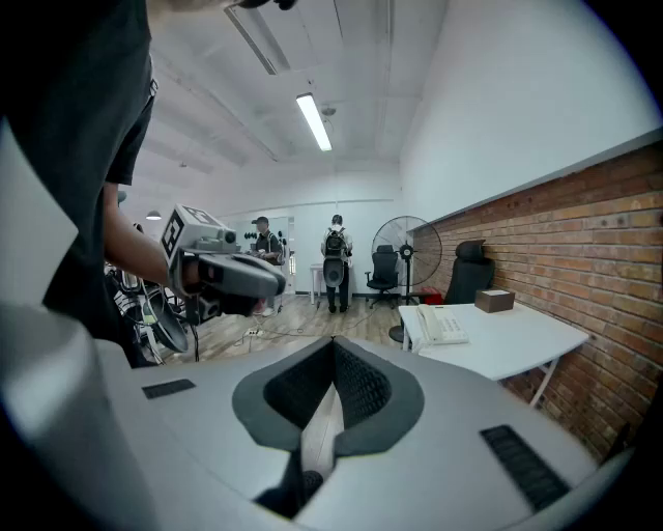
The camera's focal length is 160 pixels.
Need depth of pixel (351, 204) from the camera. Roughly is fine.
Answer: 336 cm
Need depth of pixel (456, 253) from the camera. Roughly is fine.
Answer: 123 cm
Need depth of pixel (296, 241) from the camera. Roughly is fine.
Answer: 371 cm
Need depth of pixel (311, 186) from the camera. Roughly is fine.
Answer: 349 cm
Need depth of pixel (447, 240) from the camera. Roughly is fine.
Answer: 165 cm
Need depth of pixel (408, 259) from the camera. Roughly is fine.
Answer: 167 cm
